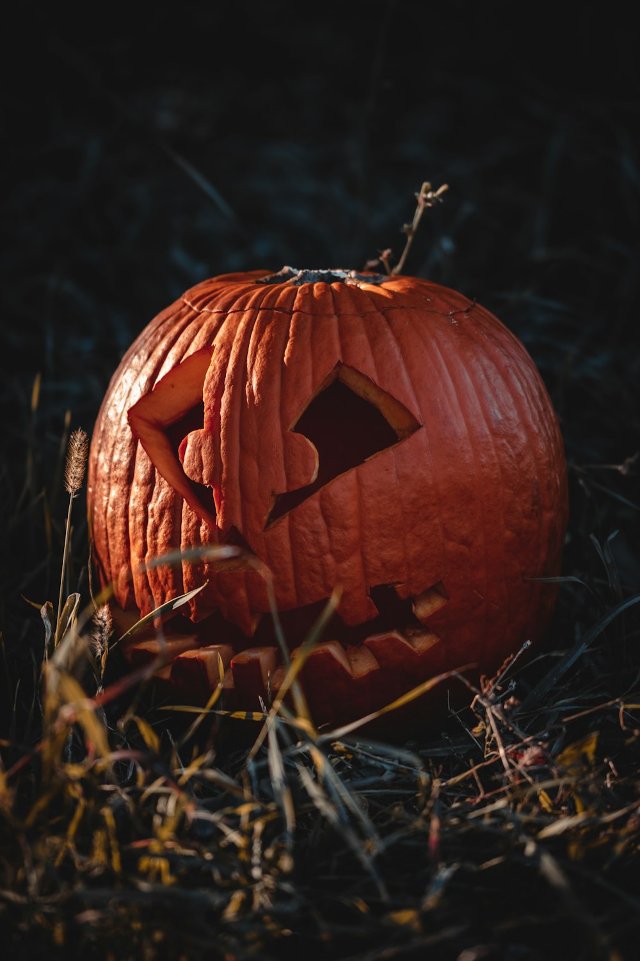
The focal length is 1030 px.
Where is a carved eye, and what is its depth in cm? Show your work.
Pixel: (345, 430)
Edge pixels: (267, 526), (382, 391)
Span in pixels = √((382 − 267)² + (526 − 391)²) = 177 px
True span ≈ 11.1 cm
Depth = focal length × true span ÷ span in pixels = 1030 × 11.1 ÷ 177 = 64.6 cm
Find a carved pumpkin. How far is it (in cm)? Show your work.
Pixel: (330, 484)
Edge pixels: (96, 434), (564, 530)
Span in pixels = √((564 − 96)² + (530 − 434)²) = 478 px
True span ≈ 29.4 cm
Depth = focal length × true span ÷ span in pixels = 1030 × 29.4 ÷ 478 = 63.4 cm
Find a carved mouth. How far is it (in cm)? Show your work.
Pixel: (325, 670)
Edge pixels: (132, 664), (443, 649)
Span in pixels = √((443 − 132)² + (664 − 649)²) = 311 px
True span ≈ 19.2 cm
Depth = focal length × true span ÷ span in pixels = 1030 × 19.2 ÷ 311 = 63.6 cm
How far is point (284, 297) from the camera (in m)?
0.655
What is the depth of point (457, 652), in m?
0.648
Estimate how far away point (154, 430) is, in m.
0.661
